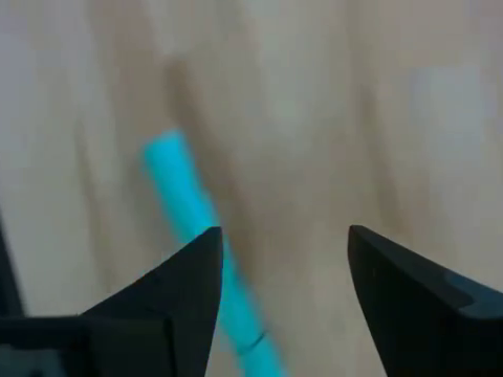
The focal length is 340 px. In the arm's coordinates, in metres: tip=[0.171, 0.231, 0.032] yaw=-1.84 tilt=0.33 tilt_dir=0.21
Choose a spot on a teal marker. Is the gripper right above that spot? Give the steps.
Teal marker: at (183, 199)
Where the gripper would land: (298, 222)
Error right in the picture ≈ -0.046 m
Error up in the picture ≈ 0.010 m
Picture right, in the arm's axes = (cos(yaw), sin(yaw)) = (cos(-1.84), sin(-1.84)) = (-0.266, -0.964)
Picture up, in the arm's axes = (-sin(yaw), cos(yaw)) = (0.964, -0.266)
Move = error right × picture right + error up × picture up = -0.046 × (-0.266, -0.964) + 0.010 × (0.964, -0.266) = (0.022, 0.042) m
Target = tip + move = (0.171, 0.231) + (0.022, 0.042) = (0.193, 0.273) m
Length of the move = √(0.022² + 0.042²) = 0.047 m
Lined up (within 0.02 m)? 0.047 ≥ 0.02, so no
